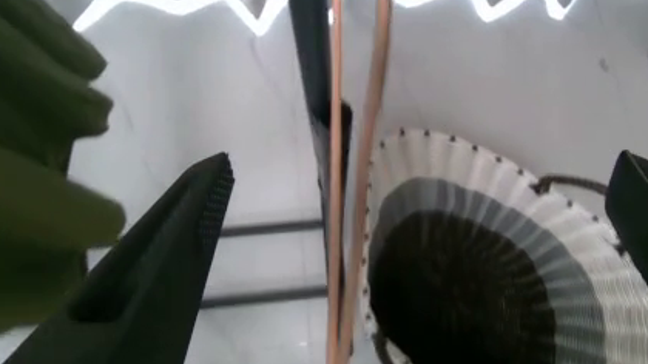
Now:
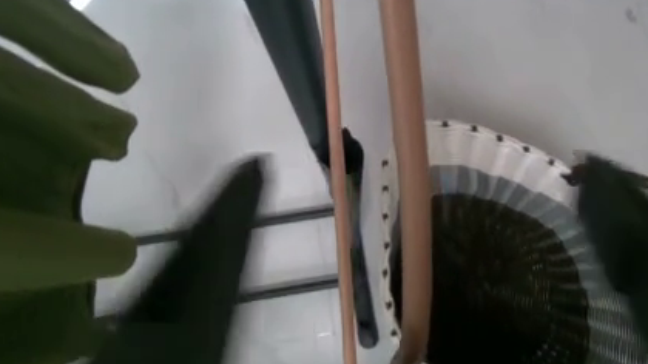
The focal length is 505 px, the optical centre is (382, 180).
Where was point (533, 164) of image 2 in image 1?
[505, 175]
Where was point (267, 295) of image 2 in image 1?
[248, 303]
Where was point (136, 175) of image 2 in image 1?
[130, 179]
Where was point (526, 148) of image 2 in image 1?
[499, 159]
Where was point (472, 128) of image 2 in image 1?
[451, 138]
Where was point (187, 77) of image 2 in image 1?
[188, 92]
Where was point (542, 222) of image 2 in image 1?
[514, 242]
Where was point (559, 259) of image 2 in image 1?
[528, 281]
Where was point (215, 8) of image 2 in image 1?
[219, 35]
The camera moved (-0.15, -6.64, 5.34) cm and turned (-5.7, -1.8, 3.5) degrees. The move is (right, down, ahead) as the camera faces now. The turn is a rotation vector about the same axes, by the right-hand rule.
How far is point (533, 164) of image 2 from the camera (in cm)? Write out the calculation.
Match in image 1: (505, 175)
Lens distortion: small
With the camera's turn undone = (505, 175) rotated by (5.7, 1.8, -3.5) degrees = (521, 116)
Parallax in y = 116 - 164 = -48 px
Pixels from centre = 116 - 180 = -64 px
Depth = (focal length * move down - pixels from centre * move ahead) / parallax = (505 * (-6.64) - (-64) * 5.34) / (-48) = (-3353.2 - (-341.76)) / (-48) = -3011.44 / (-48) = 62.7 cm
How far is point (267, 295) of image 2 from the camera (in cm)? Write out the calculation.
Match in image 1: (248, 303)
Lens distortion: small
With the camera's turn undone = (248, 303) rotated by (5.7, 1.8, -3.5) degrees = (273, 257)
Parallax in y = 257 - 295 = -38 px
Pixels from centre = 257 - 180 = 77 px
Depth = (focal length * move down - pixels from centre * move ahead) / parallax = (505 * (-6.64) - 77 * 5.34) / (-38) = (-3353.2 - 411.18) / (-38) = -3764.38 / (-38) = 99.1 cm
